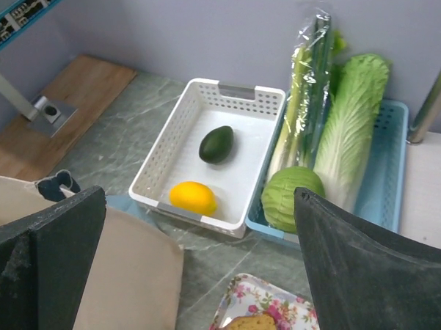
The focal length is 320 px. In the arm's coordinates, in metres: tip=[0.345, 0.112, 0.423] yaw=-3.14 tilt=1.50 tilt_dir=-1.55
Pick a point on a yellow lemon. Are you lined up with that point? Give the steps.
Yellow lemon: pixel (192, 197)
Spot straight below the gripper: (257, 323)
Gap right in the picture ~ -0.093 m
Gap up in the picture ~ 0.186 m
Picture right, in the arm's axes = (cos(yaw), sin(yaw)) = (cos(-3.14), sin(-3.14)) = (-1.000, -0.002)
Picture up, in the arm's axes = (-sin(yaw), cos(yaw)) = (0.002, -1.000)
Move = gap right * picture right + gap up * picture up = -0.093 * (-1.000, -0.002) + 0.186 * (0.002, -1.000) = (0.093, -0.186) m
New position = tip + move = (0.345, 0.112) + (0.093, -0.186) = (0.438, -0.074) m
Length of the move = sqrt(0.093**2 + (-0.186)**2) = 0.208 m
Lined up (within 0.02 m)? 0.208 >= 0.02, so no
